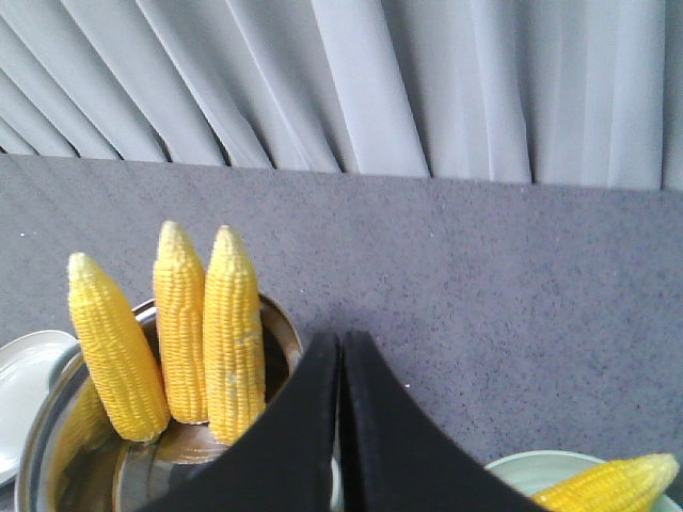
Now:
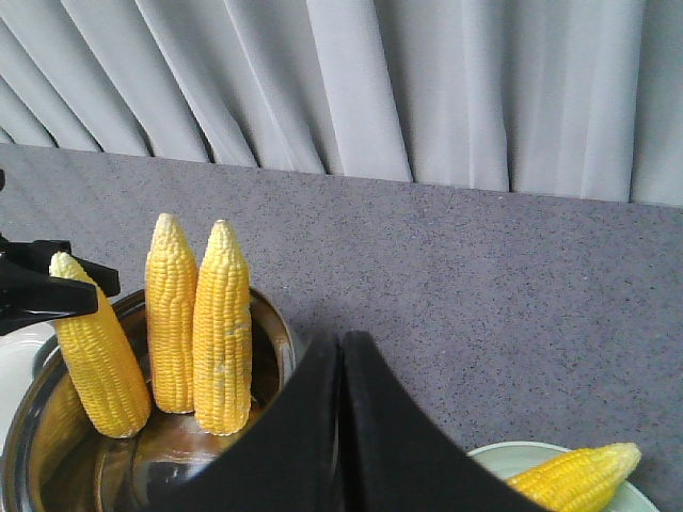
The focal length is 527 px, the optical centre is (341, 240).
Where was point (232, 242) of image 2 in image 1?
[237, 248]
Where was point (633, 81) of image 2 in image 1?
[659, 62]
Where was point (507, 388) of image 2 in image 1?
[533, 393]
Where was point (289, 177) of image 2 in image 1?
[305, 177]
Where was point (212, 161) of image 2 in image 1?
[228, 164]
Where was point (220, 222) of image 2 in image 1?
[224, 228]
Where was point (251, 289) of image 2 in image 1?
[261, 296]
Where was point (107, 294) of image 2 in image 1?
moved
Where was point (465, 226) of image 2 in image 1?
[486, 222]
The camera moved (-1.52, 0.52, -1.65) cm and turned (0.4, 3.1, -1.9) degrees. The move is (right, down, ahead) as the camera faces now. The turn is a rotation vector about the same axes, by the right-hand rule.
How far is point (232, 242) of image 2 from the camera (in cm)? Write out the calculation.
Same point in image 1: (237, 248)
Lens distortion: small
Without the rotation = (237, 248) rotated by (-0.4, -3.1, 1.9) degrees = (207, 248)
Shift in x = 207 - 232 = -25 px
Pixels from centre = 207 - 341 = -134 px
Depth = (focal length * move right - pixels from centre * move ahead) / shift = (527 * (-1.52) - (-134) * (-1.65)) / (-25) = (-801.04 - 221.1) / (-25) = -1022.14 / (-25) = 40.9 cm
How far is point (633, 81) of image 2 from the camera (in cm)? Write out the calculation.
Same point in image 1: (659, 62)
Lens distortion: small
Without the rotation = (659, 62) rotated by (-0.4, -3.1, 1.9) degrees = (626, 81)
Shift in x = 626 - 633 = -7 px, too small to triangulate
Depth by eye ~ 48.3 cm
